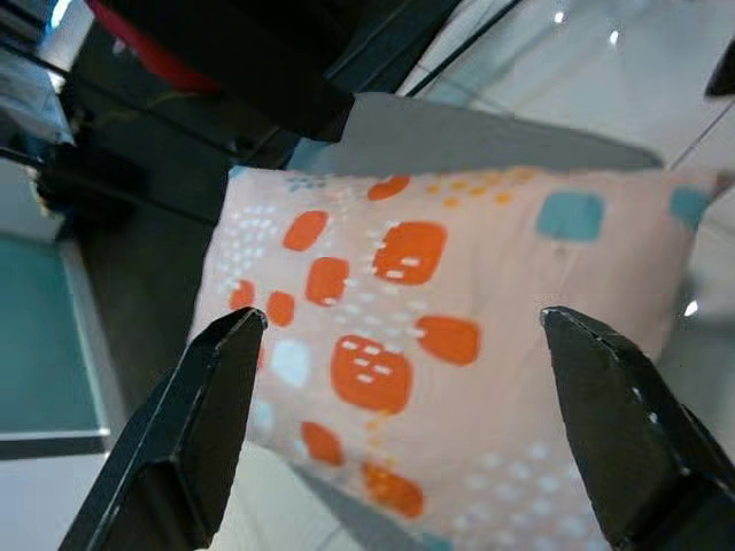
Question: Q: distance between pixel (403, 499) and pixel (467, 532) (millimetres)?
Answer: 64

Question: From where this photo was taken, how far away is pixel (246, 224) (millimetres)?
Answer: 642

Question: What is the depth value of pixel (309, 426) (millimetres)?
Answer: 471

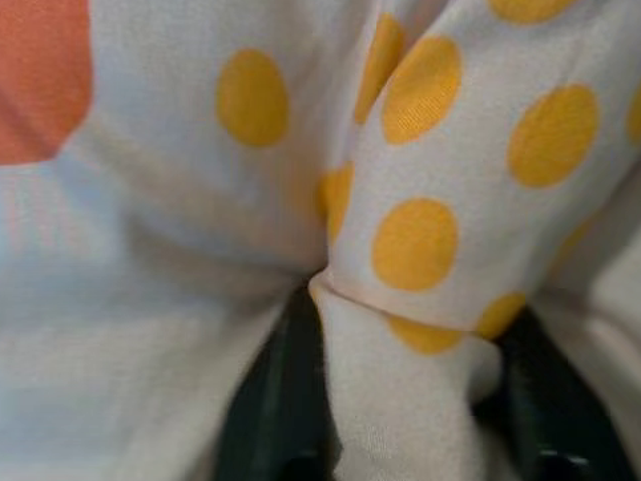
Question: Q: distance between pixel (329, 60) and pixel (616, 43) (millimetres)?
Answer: 38

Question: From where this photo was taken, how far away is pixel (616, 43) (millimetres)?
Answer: 62

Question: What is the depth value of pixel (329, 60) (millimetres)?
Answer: 77

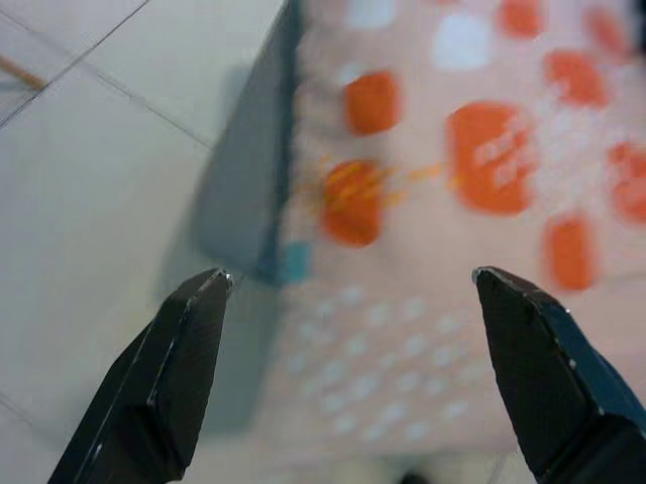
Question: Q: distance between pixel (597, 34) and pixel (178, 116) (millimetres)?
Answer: 708

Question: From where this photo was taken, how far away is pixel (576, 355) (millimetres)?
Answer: 73

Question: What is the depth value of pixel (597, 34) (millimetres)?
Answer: 321

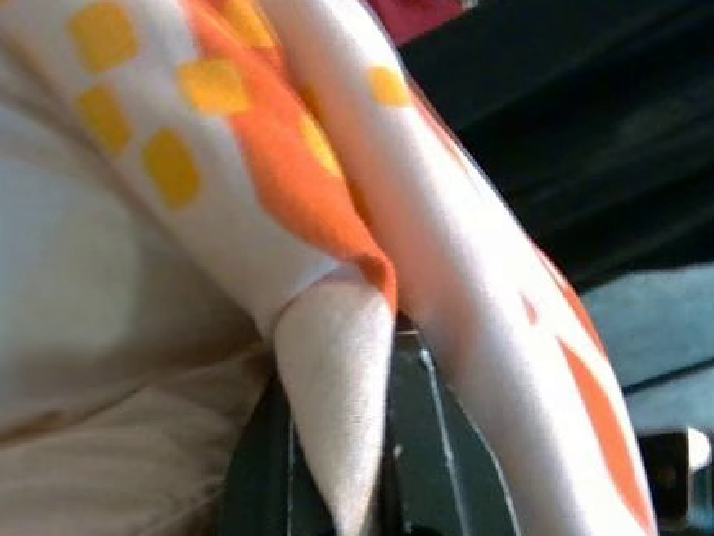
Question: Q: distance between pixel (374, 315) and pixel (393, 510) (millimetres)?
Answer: 21

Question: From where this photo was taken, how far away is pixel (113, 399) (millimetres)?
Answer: 94

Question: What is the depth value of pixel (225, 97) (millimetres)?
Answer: 87

